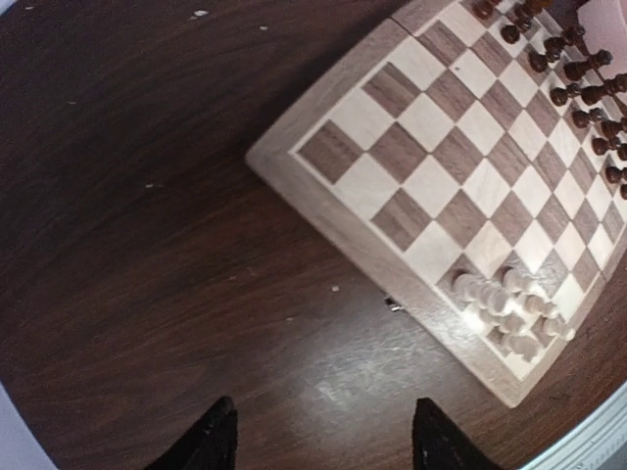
1. Where along the depth axis is the point at (x=527, y=218), counting from the camera? (Unit: centimetres)
~21.0 cm.
2. Can you tell how far the point at (x=502, y=336) is from the camera? (Unit: centimetres)
~21.6 cm.
3. Give me the depth of the point at (x=291, y=225). (Unit: centimetres)
~22.3 cm.
4. Check whether the distance from the camera to the point at (x=288, y=83) exceeds 10 cm. Write 1 for yes and 0 for no.
1
5. Using depth, how far is the point at (x=476, y=326) from the point at (x=288, y=83)? (Unit: centimetres)
~21.8 cm.
6. Need depth of the point at (x=206, y=254) from the camera. (Unit: centimetres)
~22.0 cm.
